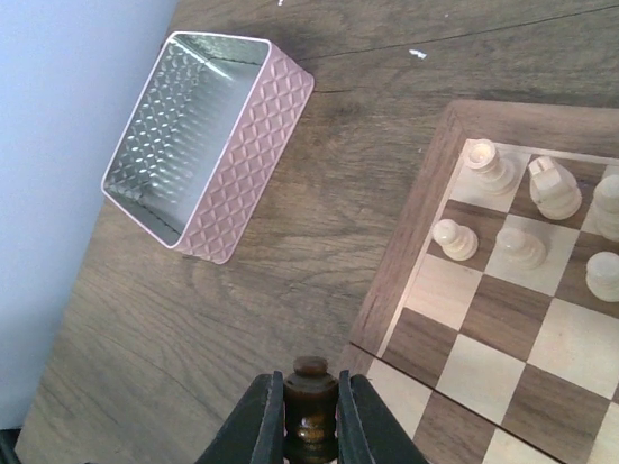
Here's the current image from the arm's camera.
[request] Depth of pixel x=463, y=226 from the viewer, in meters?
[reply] ~0.206 m
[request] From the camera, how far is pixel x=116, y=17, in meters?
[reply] ~0.576 m
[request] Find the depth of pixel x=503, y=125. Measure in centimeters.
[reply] ~21.7 cm
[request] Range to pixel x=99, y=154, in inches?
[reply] ~23.1 in
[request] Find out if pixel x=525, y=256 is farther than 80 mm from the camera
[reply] Yes
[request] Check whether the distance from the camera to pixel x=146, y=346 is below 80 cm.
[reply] Yes
